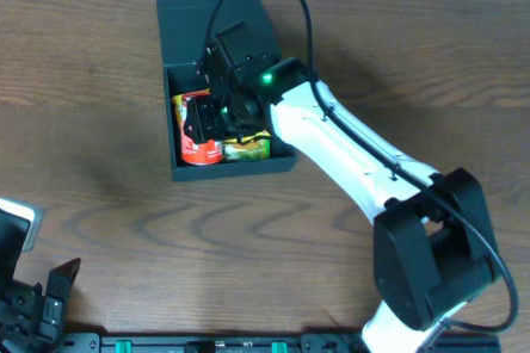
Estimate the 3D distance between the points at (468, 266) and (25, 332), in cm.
39.7
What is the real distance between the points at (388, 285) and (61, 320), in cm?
30.3
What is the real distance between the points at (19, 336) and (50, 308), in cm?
3.7
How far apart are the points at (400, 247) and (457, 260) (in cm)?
7.6
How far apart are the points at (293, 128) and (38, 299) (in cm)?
29.9
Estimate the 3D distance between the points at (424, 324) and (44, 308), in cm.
33.8
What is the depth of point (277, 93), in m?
0.583
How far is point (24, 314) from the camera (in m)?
0.492
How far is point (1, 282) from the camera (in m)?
0.400
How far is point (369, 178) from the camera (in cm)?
48.4
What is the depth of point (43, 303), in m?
0.509
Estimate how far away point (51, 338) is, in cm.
51.8
